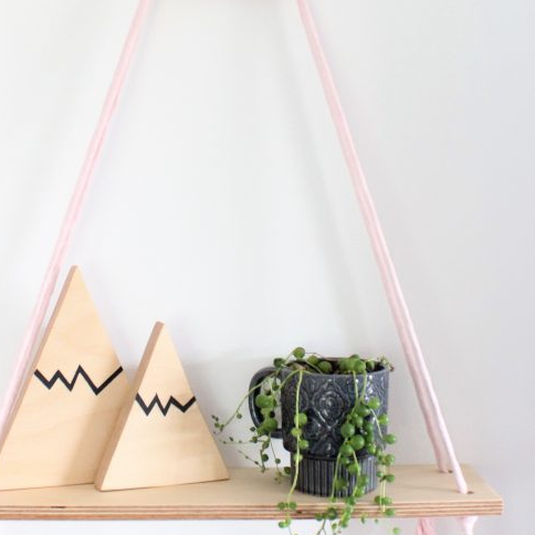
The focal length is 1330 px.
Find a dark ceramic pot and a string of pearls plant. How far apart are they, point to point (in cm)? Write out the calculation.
Dark ceramic pot: pixel (322, 425), depth: about 92.7 cm
String of pearls plant: pixel (348, 454), depth: about 92.6 cm
Offset across the image: about 2.8 cm
Depth offset = 92.7 - 92.6 = 0.1 cm
Straight-line distance = sqrt(offset across the image^2 + depth offset^2) = sqrt(2.8^2 + 0.1^2) = 2.8 cm
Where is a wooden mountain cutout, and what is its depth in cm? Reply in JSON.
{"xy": [64, 400], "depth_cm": 97.0}
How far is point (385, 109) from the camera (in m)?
1.03
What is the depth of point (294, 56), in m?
1.02
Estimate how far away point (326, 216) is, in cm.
102.6
